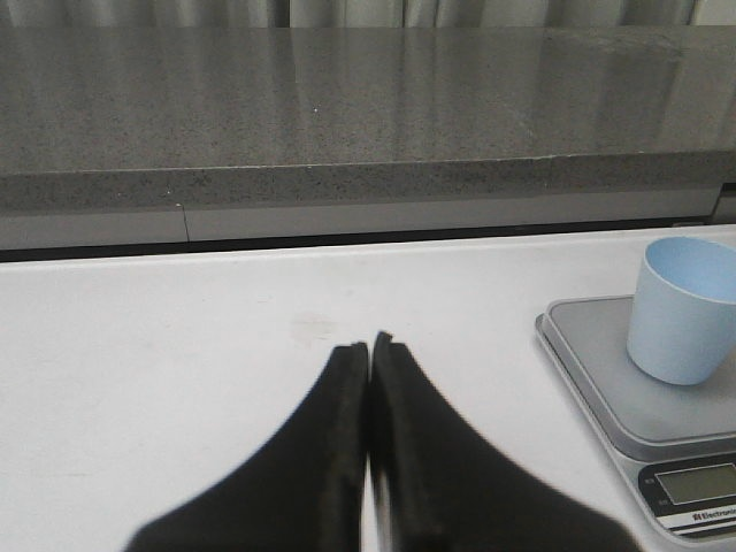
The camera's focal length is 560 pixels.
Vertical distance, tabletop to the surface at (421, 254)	0.000 metres.
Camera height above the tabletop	0.326 metres.
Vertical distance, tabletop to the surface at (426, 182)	0.073 metres.
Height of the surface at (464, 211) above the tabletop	0.031 metres.
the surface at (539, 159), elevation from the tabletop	0.093 metres.
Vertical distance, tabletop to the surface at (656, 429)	0.038 metres.
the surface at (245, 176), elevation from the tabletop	0.086 metres.
